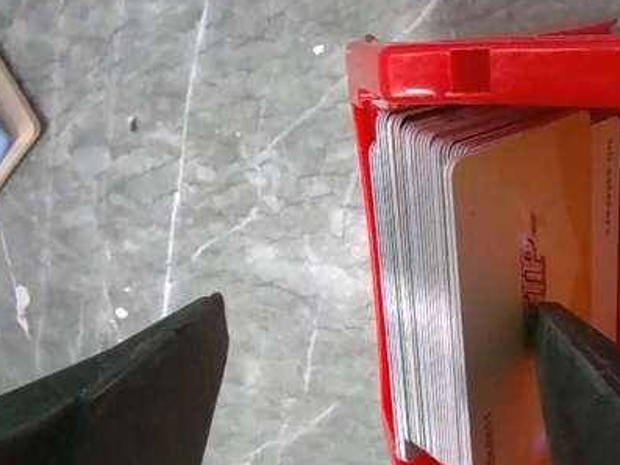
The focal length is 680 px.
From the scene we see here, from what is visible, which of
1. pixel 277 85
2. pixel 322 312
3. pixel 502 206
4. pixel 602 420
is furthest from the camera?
pixel 322 312

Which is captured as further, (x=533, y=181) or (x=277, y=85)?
(x=277, y=85)

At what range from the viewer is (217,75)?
9.71 inches

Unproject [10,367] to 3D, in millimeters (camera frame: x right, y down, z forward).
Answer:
(-169, 77, 412)

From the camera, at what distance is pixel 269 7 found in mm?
223

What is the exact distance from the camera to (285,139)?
0.24m

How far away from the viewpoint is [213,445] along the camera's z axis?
0.32 metres

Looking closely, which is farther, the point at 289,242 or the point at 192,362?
the point at 289,242

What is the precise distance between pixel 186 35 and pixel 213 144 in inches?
1.57

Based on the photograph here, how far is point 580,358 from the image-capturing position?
10.3 cm

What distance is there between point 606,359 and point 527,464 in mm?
58

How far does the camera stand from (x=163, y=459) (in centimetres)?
11.5

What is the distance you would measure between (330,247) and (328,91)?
55 millimetres

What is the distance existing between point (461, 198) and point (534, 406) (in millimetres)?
57

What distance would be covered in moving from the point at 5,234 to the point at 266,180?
0.602 feet

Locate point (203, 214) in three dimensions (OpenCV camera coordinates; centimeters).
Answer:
(-4.0, -0.7, 27.4)

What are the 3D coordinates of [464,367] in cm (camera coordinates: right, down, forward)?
(3.0, 2.6, 12.8)

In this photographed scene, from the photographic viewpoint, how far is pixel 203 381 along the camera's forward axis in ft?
0.45

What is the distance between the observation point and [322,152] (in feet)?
0.75

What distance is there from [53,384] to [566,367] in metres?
0.08

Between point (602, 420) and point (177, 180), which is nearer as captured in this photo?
point (602, 420)

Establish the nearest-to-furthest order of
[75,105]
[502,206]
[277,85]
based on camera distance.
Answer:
[502,206]
[277,85]
[75,105]

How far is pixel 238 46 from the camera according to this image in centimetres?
23.7
